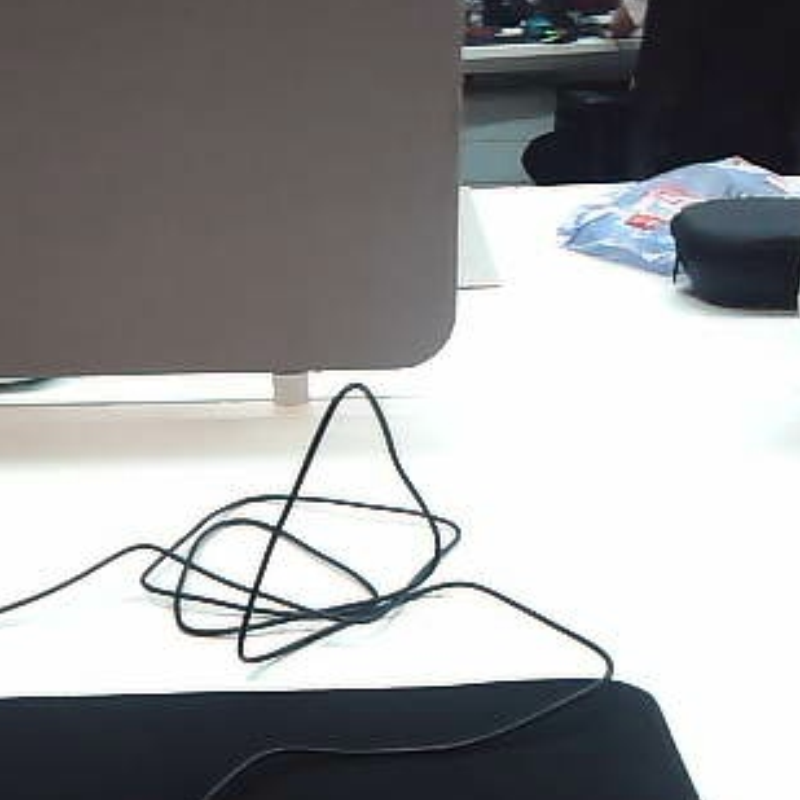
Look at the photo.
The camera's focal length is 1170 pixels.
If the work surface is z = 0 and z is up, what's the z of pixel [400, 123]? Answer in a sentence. Its height is 0.161 metres.
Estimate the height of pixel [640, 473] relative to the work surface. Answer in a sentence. Its height is 0.000 metres.
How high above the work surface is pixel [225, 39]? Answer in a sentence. It's 0.207 metres up.
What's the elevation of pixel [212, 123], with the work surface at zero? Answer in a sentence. It's 0.165 metres up.
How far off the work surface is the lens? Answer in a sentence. The camera is at 0.244 metres.
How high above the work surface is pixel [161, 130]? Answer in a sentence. Its height is 0.163 metres.
